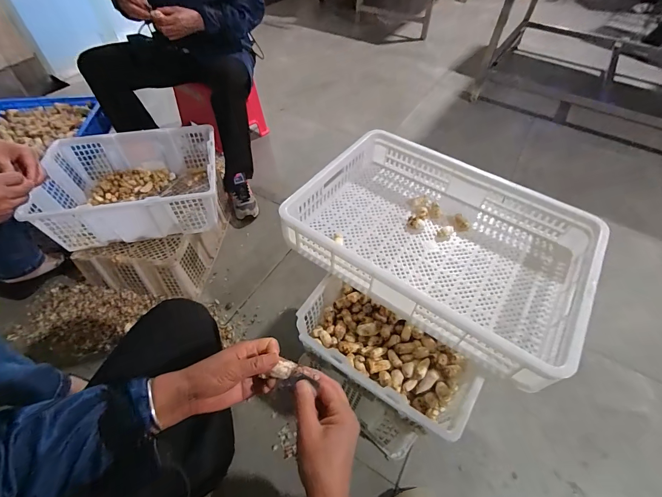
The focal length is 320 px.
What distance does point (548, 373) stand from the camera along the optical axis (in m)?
0.480

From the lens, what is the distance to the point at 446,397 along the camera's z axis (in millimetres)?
602

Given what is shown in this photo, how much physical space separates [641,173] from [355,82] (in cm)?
172.0

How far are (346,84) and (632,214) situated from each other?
6.011 ft

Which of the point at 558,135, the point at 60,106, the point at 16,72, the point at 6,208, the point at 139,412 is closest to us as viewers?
the point at 139,412

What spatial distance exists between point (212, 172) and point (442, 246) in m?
0.654

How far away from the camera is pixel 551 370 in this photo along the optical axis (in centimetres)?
48.5

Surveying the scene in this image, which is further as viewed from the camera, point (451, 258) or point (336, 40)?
point (336, 40)

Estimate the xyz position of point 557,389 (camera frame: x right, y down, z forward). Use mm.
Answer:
(579, 359, 818)

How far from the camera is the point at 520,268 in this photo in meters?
0.725

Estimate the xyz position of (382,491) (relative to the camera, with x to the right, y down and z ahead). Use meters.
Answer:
(0.118, 0.561, 0.740)

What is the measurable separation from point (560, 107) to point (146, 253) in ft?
7.612

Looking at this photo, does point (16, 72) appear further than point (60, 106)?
Yes

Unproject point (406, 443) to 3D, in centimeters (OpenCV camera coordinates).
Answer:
(18.1, 46.8, 77.1)

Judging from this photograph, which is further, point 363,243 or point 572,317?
point 363,243

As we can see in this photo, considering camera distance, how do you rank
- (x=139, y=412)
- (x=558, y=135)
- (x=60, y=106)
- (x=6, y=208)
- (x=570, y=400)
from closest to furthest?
(x=139, y=412)
(x=6, y=208)
(x=570, y=400)
(x=60, y=106)
(x=558, y=135)

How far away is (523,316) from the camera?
650 millimetres

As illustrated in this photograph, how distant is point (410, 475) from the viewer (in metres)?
0.777

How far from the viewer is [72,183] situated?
104.1cm

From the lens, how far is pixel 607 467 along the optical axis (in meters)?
0.788

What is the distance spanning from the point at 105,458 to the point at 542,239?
36.04 inches

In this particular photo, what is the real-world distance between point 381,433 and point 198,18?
1300mm

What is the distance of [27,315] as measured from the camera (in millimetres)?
994
